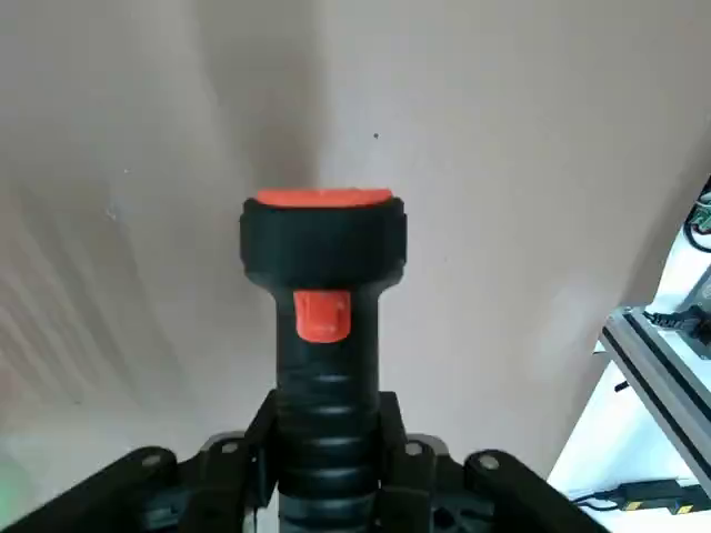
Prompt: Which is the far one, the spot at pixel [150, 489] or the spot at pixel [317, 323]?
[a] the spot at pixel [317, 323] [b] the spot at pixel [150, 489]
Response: a

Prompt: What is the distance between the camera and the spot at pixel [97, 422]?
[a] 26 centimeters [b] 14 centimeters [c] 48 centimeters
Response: c

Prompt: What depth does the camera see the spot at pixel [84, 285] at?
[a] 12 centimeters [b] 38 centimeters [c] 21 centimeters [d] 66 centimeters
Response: b

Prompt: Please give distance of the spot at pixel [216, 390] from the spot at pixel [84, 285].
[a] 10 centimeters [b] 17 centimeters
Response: b

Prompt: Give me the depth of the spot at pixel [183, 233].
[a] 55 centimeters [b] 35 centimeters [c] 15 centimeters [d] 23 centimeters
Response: b

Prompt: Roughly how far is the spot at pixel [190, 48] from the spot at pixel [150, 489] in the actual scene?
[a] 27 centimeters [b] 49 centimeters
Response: a

